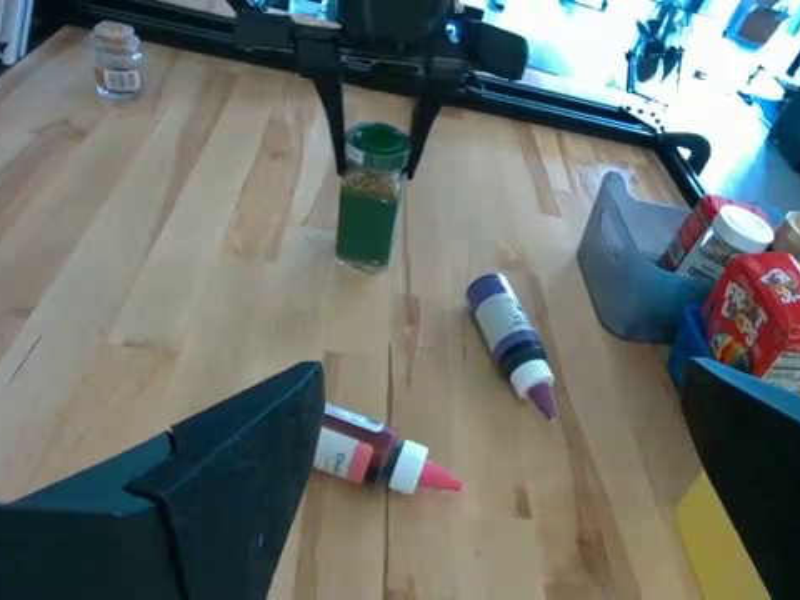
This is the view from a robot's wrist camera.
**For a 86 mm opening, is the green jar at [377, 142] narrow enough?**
yes

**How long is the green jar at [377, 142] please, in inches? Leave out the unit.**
4.4

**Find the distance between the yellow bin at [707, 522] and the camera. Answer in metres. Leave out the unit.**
0.314

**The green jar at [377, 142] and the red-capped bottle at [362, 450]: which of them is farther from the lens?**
green jar

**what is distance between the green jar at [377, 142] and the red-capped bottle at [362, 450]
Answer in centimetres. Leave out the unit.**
20.3

